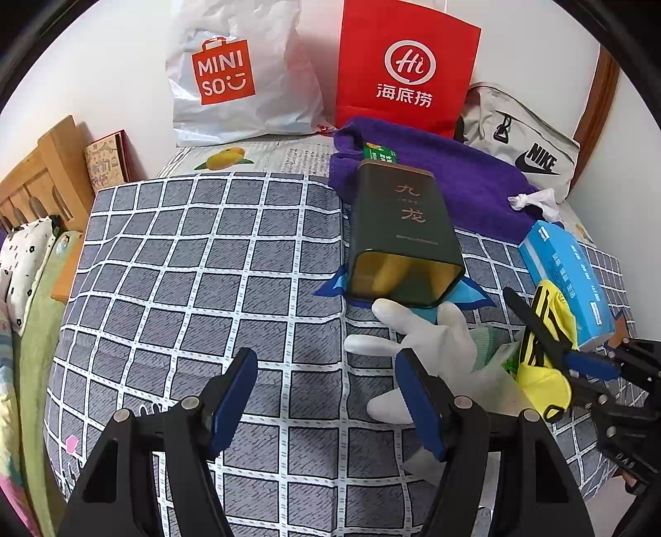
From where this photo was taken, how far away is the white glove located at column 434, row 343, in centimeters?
12.9 centimeters.
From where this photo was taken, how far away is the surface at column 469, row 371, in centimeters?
12.6 centimeters.
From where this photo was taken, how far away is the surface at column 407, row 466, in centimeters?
13.1 centimeters.
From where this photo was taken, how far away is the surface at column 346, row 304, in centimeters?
19.5 centimeters.
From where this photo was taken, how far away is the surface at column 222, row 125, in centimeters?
30.8 centimeters.
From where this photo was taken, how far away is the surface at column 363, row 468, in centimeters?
12.5 centimeters.
